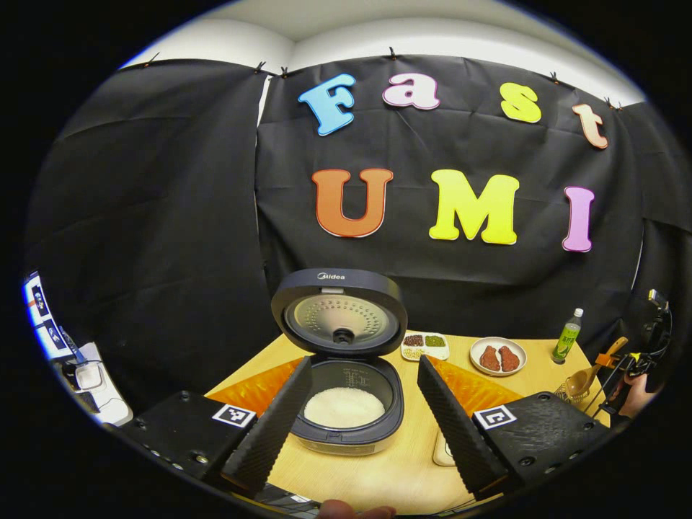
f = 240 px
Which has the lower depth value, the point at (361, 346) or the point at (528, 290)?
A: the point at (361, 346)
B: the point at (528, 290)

A: the point at (361, 346)

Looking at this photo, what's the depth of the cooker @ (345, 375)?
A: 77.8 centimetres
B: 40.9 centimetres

B: 40.9 centimetres

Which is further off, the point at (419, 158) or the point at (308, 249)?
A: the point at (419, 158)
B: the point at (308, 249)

B: the point at (308, 249)

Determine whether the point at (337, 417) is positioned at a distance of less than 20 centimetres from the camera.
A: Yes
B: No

B: No

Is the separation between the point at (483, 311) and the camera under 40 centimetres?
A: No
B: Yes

A: No

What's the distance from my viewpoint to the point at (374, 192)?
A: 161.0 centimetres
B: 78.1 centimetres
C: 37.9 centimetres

B: 78.1 centimetres

